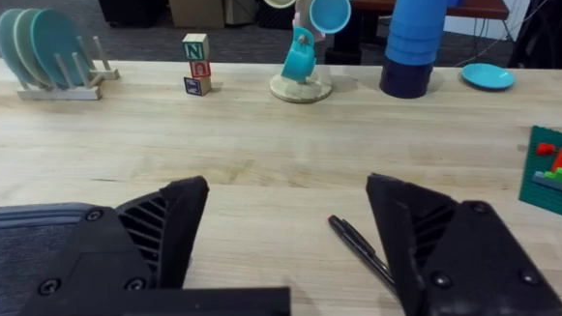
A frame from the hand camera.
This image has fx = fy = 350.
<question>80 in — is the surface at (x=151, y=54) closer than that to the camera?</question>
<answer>No.</answer>
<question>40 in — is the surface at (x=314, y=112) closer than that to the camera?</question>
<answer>Yes.</answer>
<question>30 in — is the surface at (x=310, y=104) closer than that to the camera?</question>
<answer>Yes.</answer>
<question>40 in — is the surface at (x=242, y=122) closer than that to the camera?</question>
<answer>Yes.</answer>
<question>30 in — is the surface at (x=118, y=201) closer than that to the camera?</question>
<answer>Yes.</answer>
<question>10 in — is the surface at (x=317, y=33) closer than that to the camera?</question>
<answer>No.</answer>
